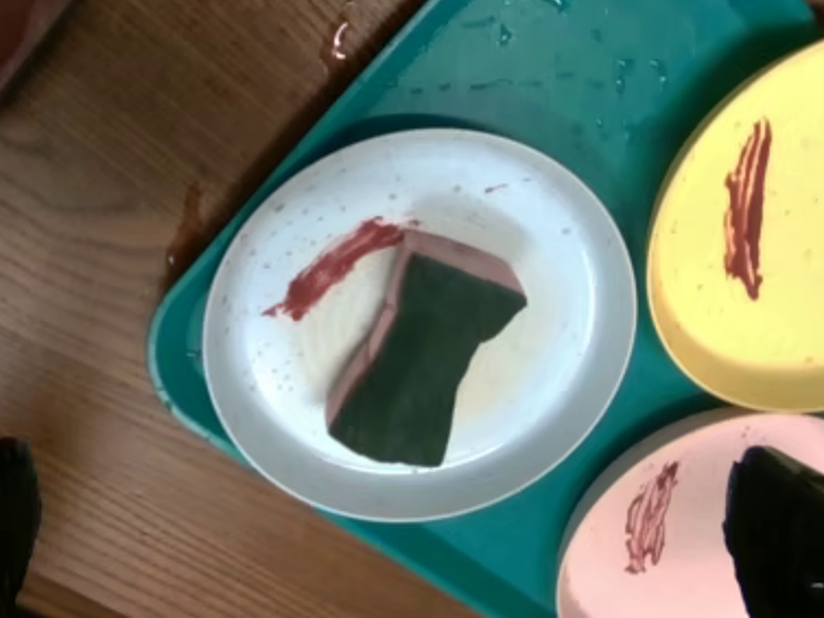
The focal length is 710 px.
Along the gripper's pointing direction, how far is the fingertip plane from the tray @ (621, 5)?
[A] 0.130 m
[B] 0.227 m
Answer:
B
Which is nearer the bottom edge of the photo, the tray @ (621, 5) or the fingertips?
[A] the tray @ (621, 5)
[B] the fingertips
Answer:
B
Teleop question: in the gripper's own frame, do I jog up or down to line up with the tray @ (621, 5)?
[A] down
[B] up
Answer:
B
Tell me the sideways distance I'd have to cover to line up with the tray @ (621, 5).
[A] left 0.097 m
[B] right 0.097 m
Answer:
B
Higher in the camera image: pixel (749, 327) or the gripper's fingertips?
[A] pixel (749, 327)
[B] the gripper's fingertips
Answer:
A
